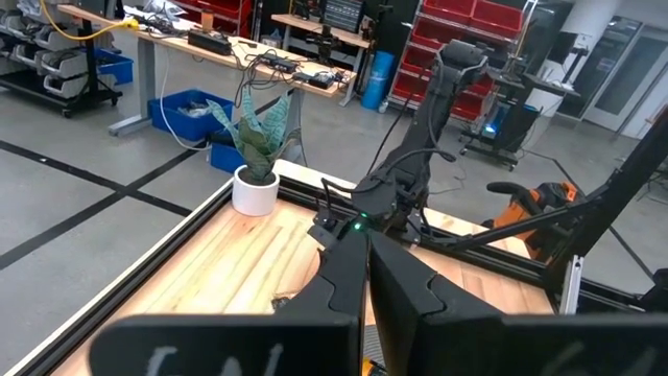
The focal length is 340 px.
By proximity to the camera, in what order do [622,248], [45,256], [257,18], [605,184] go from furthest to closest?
[257,18] > [622,248] > [45,256] > [605,184]

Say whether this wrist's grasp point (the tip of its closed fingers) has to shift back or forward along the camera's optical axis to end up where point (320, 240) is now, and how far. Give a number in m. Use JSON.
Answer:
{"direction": "forward", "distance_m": 0.426}

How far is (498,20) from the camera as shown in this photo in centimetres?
382.5

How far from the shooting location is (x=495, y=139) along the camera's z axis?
393.9 cm

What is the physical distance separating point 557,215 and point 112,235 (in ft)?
6.174

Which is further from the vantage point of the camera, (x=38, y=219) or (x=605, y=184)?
(x=38, y=219)

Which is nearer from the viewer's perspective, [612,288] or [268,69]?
[612,288]

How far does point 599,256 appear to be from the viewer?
2633mm

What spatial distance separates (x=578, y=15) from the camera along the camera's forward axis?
3.618 metres

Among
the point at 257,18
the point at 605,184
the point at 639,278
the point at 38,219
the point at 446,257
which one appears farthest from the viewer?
the point at 257,18

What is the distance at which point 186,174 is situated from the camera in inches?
90.18

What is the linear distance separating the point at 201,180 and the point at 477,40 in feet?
11.351

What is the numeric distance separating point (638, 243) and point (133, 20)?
4.310 metres

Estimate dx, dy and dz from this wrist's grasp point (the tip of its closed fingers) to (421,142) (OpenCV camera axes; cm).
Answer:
(13.3, -10.2, 46.6)

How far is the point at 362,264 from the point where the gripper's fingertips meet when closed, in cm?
2.9

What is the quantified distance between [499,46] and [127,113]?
392.6 centimetres

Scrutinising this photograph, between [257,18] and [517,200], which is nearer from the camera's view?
[517,200]

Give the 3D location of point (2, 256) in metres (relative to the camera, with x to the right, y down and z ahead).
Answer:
(-1.442, 0.282, 1.445)

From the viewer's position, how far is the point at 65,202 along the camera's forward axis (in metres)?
1.802

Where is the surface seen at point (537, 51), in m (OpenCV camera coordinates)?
(2.299, -1.601, 3.841)

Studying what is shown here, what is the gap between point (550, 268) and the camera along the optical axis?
2.406 feet

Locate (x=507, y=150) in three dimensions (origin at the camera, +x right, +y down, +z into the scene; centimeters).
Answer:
(202.0, -47.5, 397.2)

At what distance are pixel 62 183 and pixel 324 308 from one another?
8.014 ft

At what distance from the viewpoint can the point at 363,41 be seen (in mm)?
4221

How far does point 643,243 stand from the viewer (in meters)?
2.942

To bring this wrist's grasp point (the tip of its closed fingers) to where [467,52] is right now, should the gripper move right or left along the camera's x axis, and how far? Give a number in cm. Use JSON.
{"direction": "right", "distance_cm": 21.7}

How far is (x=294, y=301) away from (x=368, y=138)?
3750mm
